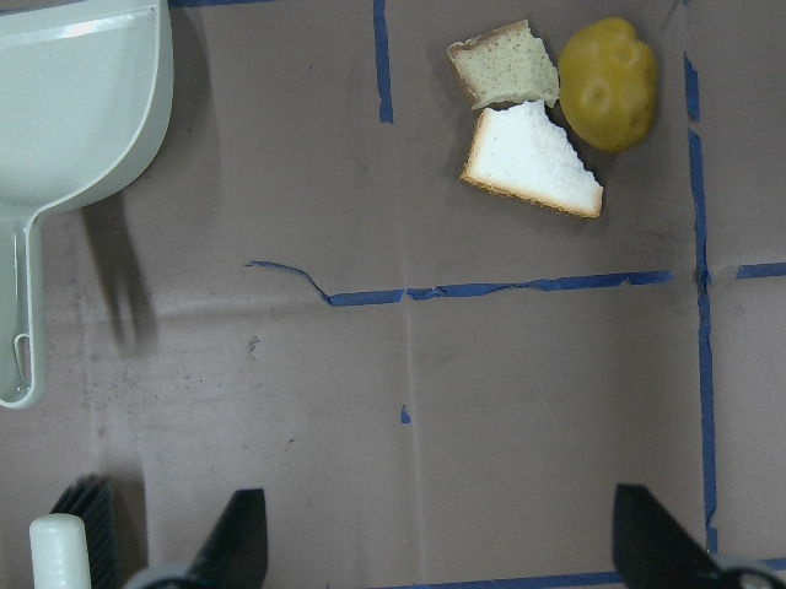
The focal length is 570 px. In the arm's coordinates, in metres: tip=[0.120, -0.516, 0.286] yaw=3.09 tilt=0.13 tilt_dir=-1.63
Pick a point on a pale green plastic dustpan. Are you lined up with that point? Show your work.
Pale green plastic dustpan: pixel (86, 66)
Spot straight below the gripper: (412, 374)
Error right in the image ≈ -0.245 m
Error up in the image ≈ 0.243 m
Image right, in the arm's axes = (cos(yaw), sin(yaw)) = (cos(3.09), sin(3.09)) = (-0.999, 0.052)
Image up, in the arm's axes = (-sin(yaw), cos(yaw)) = (-0.052, -0.999)
Move = error right * image right + error up * image up = -0.245 * (-0.999, 0.052) + 0.243 * (-0.052, -0.999) = (0.232, -0.255) m
Goal = tip + move = (0.120, -0.516) + (0.232, -0.255) = (0.352, -0.771) m
Distance to move = sqrt(0.232^2 + (-0.255)^2) = 0.345 m
Lined up (within 0.02 m)? 0.345 >= 0.02, so no
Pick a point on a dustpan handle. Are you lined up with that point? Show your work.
Dustpan handle: pixel (22, 349)
Spot straight below the gripper: (412, 374)
Error right in the image ≈ -0.260 m
Error up in the image ≈ 0.031 m
Image right, in the arm's axes = (cos(yaw), sin(yaw)) = (cos(3.09), sin(3.09)) = (-0.999, 0.052)
Image up, in the arm's axes = (-sin(yaw), cos(yaw)) = (-0.052, -0.999)
Move = error right * image right + error up * image up = -0.260 * (-0.999, 0.052) + 0.031 * (-0.052, -0.999) = (0.258, -0.044) m
Goal = tip + move = (0.120, -0.516) + (0.258, -0.044) = (0.378, -0.560) m
Distance to move = sqrt(0.258^2 + (-0.044)^2) = 0.262 m
Lined up (within 0.02 m)? 0.262 >= 0.02, so no
